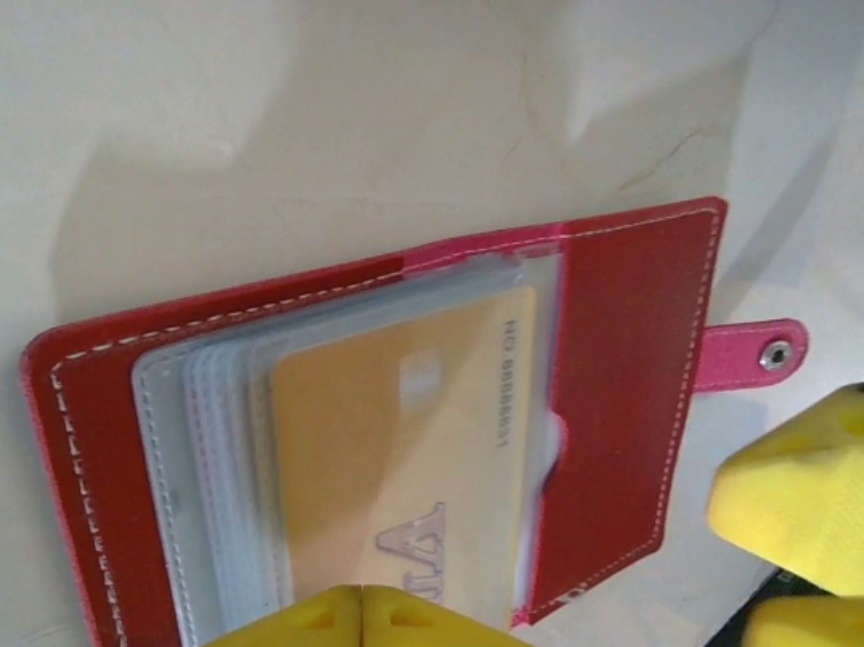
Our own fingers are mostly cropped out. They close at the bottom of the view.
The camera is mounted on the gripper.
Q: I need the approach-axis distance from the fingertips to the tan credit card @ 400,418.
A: 16 mm.
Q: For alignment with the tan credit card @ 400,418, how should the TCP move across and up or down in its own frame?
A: 6 mm right, 25 mm up.
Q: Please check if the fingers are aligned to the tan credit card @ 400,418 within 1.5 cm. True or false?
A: False.
